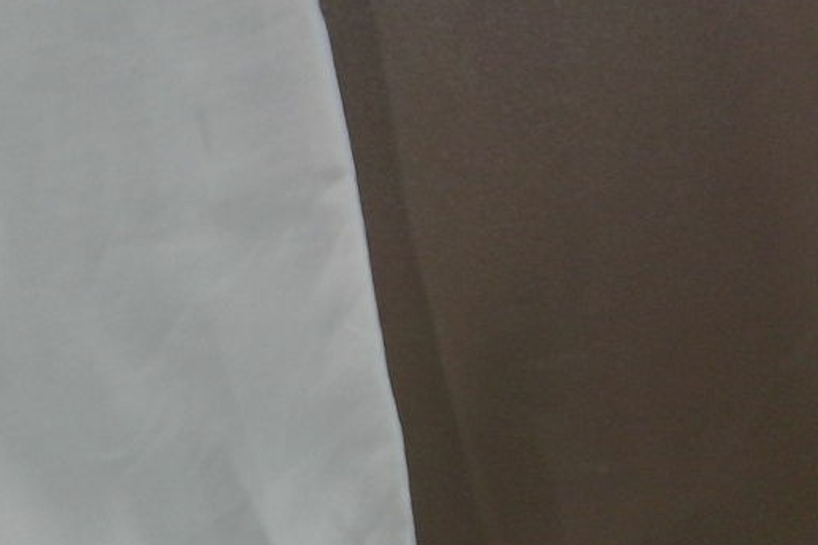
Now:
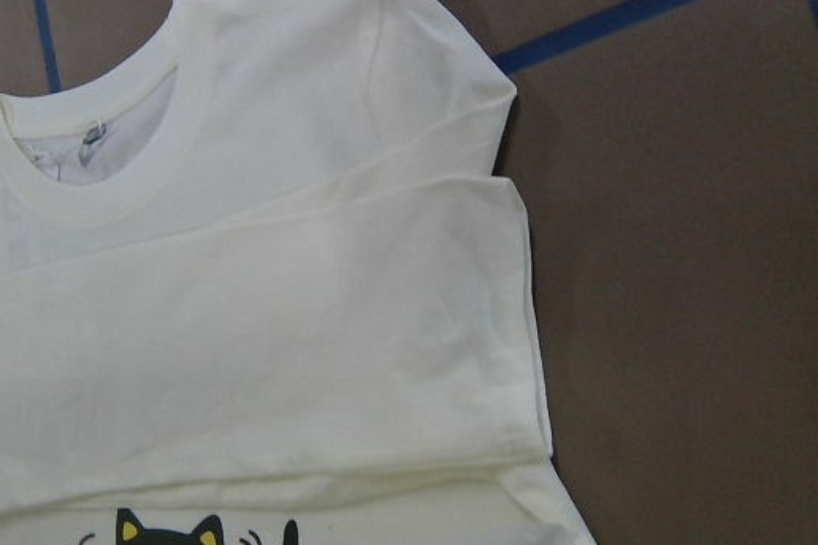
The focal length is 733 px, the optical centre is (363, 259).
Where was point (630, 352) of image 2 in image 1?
out of view
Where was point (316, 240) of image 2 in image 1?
out of view
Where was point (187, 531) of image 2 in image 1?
out of view
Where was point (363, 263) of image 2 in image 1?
out of view
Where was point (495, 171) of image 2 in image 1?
out of view
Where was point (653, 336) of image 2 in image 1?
out of view
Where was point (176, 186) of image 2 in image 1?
out of view
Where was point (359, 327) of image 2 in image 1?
out of view
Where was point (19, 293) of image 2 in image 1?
out of view
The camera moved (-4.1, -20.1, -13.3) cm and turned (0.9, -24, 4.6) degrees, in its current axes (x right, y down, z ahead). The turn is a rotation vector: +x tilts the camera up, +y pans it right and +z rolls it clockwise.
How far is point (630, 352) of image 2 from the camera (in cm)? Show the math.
Match in image 1: out of view, so can't triangulate
Depth by eye ~ 28.7 cm
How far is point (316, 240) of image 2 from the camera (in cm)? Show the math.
Match in image 1: out of view, so can't triangulate
Depth by eye ~ 35.9 cm
